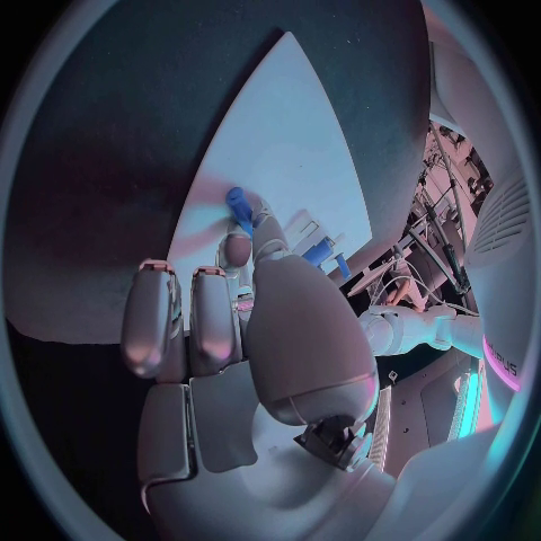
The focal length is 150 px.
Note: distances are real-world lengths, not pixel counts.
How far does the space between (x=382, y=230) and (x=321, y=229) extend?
303mm

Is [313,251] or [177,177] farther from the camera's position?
[313,251]

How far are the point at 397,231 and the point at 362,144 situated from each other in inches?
19.30

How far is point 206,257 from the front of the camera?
156mm

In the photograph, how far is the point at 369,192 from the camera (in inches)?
7.02

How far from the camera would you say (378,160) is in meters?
0.136

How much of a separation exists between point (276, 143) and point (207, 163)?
0.047 meters

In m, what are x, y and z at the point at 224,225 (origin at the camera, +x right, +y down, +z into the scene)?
(-0.038, -0.032, 0.132)

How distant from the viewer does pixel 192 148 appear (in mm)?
74

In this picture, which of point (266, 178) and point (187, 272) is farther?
point (187, 272)

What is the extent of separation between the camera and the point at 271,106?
0.070m

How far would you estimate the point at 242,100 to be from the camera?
0.207 feet

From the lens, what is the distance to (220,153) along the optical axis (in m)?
0.082

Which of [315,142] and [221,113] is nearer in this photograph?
[221,113]

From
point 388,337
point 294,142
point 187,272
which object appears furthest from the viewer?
point 388,337

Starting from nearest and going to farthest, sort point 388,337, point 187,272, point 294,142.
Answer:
point 294,142 → point 187,272 → point 388,337

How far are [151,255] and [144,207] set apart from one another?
0.046m

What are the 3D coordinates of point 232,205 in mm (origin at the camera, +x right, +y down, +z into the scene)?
(-25, -39, 108)

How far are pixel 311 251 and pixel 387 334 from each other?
0.303m

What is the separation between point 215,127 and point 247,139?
0.067 feet

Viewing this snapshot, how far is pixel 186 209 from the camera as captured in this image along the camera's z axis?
10.2 centimetres

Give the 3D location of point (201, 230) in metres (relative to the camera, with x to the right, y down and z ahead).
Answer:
(-0.057, -0.028, 0.125)

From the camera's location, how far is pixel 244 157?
90 millimetres
